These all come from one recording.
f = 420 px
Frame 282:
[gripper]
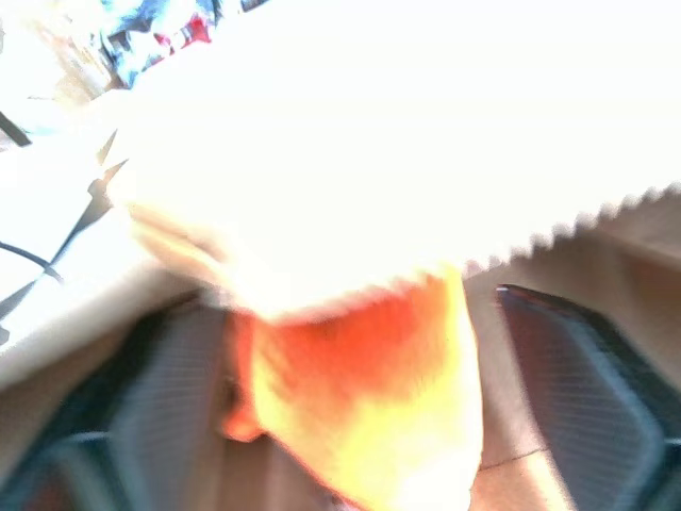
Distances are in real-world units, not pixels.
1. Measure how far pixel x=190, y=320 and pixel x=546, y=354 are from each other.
7.0 cm
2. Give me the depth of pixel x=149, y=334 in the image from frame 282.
7.1 cm
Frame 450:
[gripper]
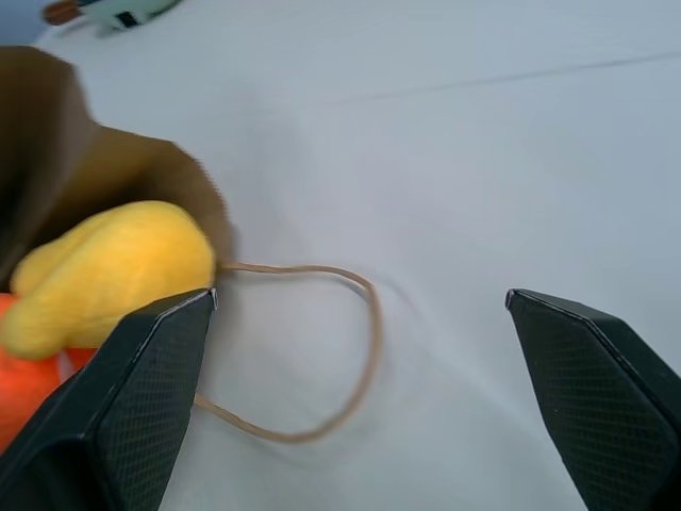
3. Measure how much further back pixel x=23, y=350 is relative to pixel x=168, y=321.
7.7 cm
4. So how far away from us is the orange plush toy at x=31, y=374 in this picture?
16.0 cm
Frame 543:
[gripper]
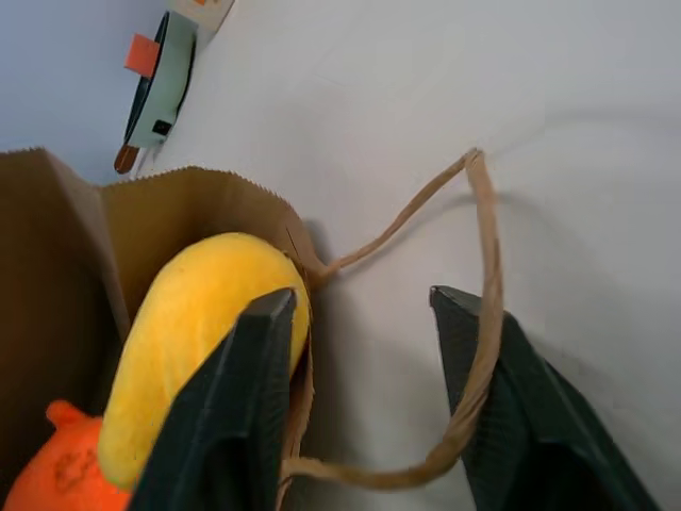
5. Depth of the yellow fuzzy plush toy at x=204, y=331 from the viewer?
11.9 cm
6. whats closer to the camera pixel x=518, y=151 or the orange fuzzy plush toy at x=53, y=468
Pixel x=518, y=151
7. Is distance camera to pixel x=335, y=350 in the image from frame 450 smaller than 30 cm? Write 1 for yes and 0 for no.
1
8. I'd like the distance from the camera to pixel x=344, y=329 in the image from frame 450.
18.5 cm
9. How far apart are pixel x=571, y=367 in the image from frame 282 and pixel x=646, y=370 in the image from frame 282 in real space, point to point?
1.5 cm
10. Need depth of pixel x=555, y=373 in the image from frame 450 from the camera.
8.1 cm
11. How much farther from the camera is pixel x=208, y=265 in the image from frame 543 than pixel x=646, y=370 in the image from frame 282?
6.7 cm
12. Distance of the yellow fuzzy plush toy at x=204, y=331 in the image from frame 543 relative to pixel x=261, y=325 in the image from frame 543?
4.9 cm
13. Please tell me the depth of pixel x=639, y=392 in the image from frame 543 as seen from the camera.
8.0 cm
